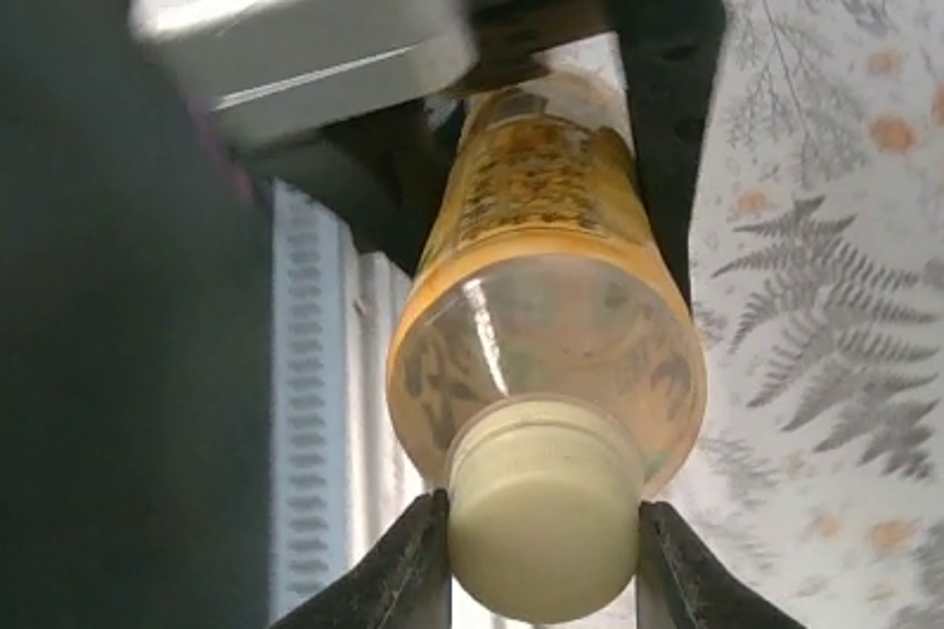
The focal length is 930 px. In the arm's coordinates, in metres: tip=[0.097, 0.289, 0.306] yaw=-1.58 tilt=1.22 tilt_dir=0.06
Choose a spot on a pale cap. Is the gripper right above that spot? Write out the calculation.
Pale cap: pixel (540, 521)
Where the gripper would land: (549, 517)
Gap right in the image: about 0.002 m
Gap up in the image: about -0.004 m
Image right, in the arm's axes = (cos(yaw), sin(yaw)) = (cos(-1.58), sin(-1.58)) = (-0.009, -1.000)
Image up, in the arm's axes = (-sin(yaw), cos(yaw)) = (1.000, -0.009)
Move = gap right * image right + gap up * image up = 0.002 * (-0.009, -1.000) + (-0.004) * (1.000, -0.009) = (-0.004, -0.002) m
Target = tip + move = (0.097, 0.289) + (-0.004, -0.002) = (0.093, 0.287) m
Length of the move = sqrt((-0.004)^2 + (-0.002)^2) = 0.004 m
Lined up (within 0.02 m)? 0.004 < 0.02, so yes
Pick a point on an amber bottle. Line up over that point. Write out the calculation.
Amber bottle: pixel (545, 308)
Where the gripper would land: (549, 517)
Gap right in the image: about 0.000 m
Gap up in the image: about 0.036 m
Image right, in the arm's axes = (cos(yaw), sin(yaw)) = (cos(-1.58), sin(-1.58)) = (-0.009, -1.000)
Image up, in the arm's axes = (-sin(yaw), cos(yaw)) = (1.000, -0.009)
Move = gap right * image right + gap up * image up = 0.000 * (-0.009, -1.000) + 0.036 * (1.000, -0.009) = (0.036, 0.000) m
Target = tip + move = (0.097, 0.289) + (0.036, 0.000) = (0.133, 0.289) m
Length of the move = sqrt(0.036^2 + 0.000^2) = 0.036 m
Already lined up (within 0.02 m)? 0.036 >= 0.02, so no
